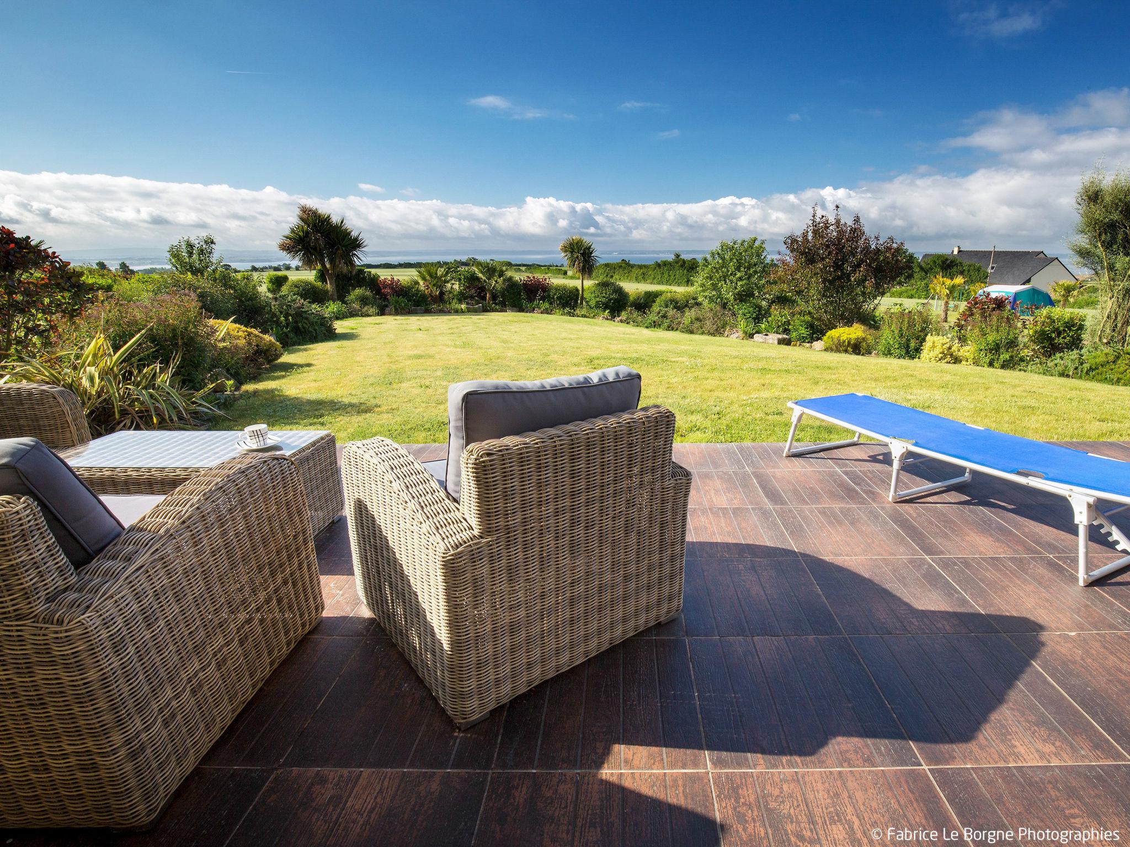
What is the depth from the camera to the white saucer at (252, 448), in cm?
247.5
